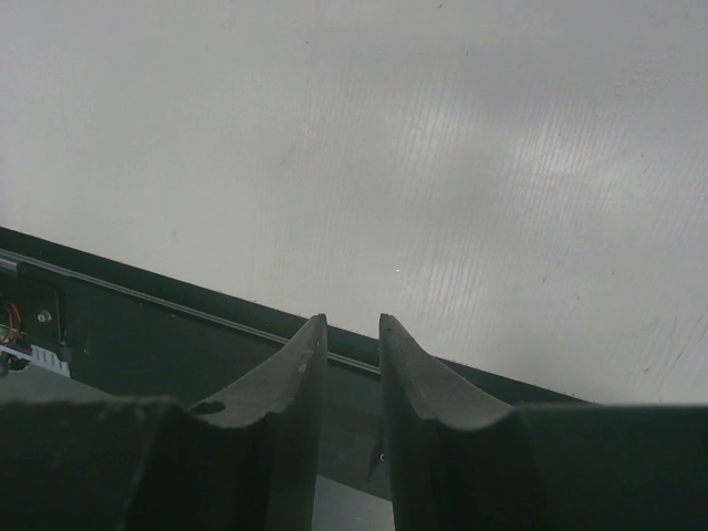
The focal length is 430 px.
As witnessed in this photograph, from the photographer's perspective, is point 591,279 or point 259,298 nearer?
point 591,279

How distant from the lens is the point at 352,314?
0.378 meters

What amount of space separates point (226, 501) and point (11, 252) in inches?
22.35

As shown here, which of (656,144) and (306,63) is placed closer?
(656,144)

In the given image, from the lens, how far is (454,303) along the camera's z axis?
1.143 feet

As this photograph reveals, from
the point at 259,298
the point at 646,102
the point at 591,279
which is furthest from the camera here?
the point at 259,298

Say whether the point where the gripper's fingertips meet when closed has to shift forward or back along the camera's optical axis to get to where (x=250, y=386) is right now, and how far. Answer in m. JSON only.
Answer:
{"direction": "back", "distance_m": 0.066}

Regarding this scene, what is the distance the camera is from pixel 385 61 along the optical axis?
1.013ft

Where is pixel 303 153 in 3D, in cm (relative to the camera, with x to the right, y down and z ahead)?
(-4.1, -9.5, 34.6)

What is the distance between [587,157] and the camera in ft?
0.954

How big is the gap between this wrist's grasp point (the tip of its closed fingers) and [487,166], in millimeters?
210

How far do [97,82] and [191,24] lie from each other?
0.110m

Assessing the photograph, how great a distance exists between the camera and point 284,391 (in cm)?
8.1

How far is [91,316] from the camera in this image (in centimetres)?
46.5

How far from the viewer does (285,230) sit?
37.1 centimetres

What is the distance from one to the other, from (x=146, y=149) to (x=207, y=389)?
9.54 inches

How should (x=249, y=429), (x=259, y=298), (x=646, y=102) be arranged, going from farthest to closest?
(x=259, y=298) > (x=646, y=102) > (x=249, y=429)

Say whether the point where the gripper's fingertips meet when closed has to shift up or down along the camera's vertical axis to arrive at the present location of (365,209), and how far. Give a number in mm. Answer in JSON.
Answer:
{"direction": "up", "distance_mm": 67}

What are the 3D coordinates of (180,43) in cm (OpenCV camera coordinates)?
(-14.2, -18.5, 34.7)

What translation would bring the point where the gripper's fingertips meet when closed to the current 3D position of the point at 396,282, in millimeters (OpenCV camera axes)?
(35, -8, 208)

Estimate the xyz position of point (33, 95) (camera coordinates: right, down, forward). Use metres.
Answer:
(-0.303, -0.166, 0.403)

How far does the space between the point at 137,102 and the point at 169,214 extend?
0.099m

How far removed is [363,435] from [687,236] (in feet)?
1.004

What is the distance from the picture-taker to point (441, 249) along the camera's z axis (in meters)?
0.338

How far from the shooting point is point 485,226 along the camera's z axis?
0.324 m

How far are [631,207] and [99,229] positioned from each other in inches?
18.35
